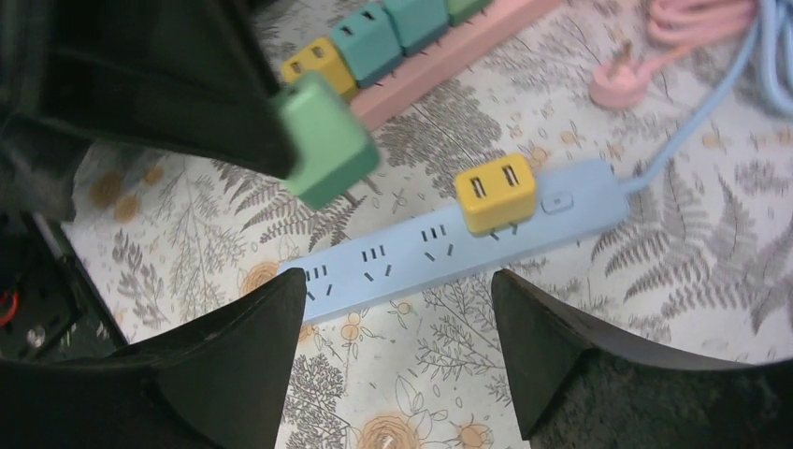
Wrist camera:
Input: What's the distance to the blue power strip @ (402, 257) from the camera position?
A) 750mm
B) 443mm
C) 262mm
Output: C) 262mm
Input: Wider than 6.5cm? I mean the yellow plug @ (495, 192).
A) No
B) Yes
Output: A) No
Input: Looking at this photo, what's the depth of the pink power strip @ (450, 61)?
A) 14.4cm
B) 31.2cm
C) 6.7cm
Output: B) 31.2cm
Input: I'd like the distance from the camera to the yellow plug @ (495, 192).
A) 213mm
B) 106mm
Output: A) 213mm
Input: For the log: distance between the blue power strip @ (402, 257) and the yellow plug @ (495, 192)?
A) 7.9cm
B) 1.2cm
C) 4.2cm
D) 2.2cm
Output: A) 7.9cm
